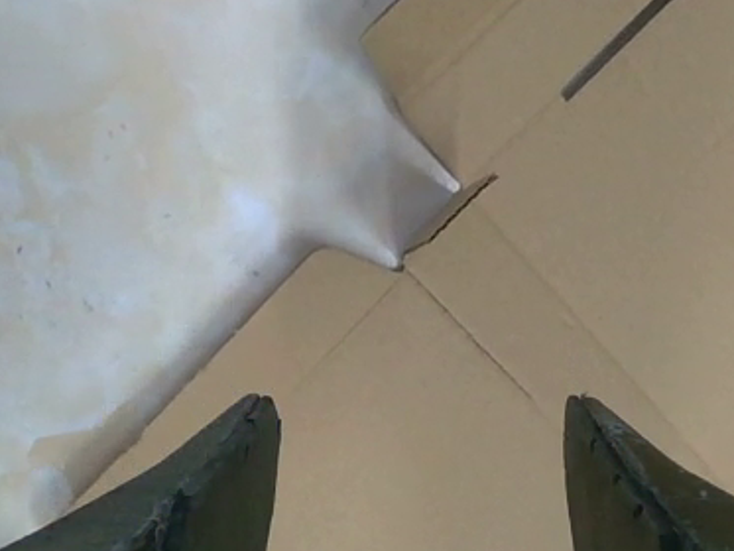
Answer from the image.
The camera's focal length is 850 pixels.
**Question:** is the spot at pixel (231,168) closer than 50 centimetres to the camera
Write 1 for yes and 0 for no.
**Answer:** 1

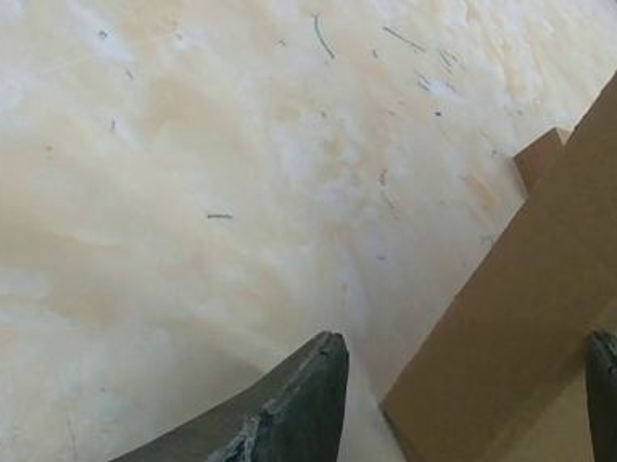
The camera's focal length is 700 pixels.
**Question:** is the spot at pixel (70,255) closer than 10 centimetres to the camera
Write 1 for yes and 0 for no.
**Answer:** 0

